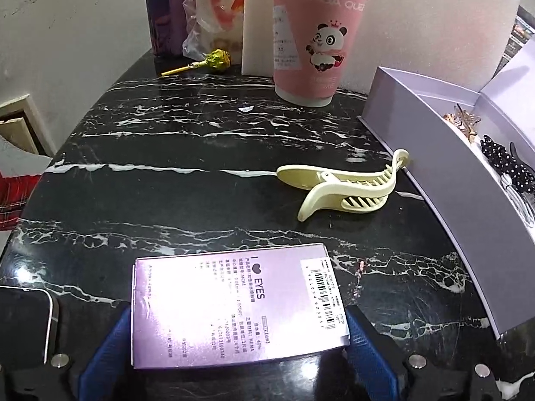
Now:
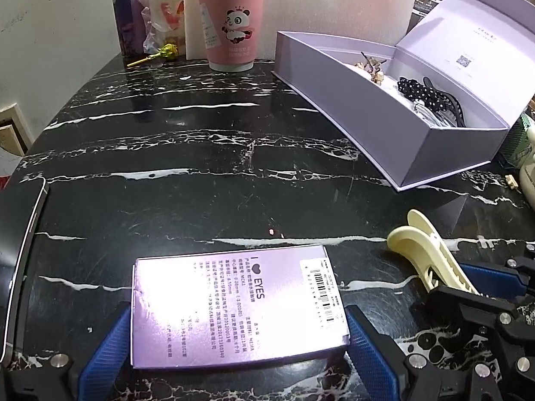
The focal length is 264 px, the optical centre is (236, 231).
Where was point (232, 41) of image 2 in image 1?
[316, 68]
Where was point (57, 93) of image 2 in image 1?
[75, 87]
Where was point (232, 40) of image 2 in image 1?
[318, 66]
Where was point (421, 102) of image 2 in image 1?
[509, 180]
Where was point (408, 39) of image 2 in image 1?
[493, 86]
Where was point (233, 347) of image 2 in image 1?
moved
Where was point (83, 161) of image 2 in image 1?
[104, 264]
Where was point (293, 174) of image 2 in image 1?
[407, 329]
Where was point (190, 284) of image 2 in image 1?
moved
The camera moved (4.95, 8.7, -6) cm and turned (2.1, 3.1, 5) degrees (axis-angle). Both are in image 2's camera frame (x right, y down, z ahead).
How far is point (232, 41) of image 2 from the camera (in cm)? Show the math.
Match in image 1: (316, 68)
Lens distortion: too large to triangulate
Estimated depth: about 24.8 cm
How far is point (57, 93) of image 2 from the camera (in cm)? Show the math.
Match in image 1: (75, 87)
Lens distortion: too large to triangulate
Estimated depth: about 53.9 cm
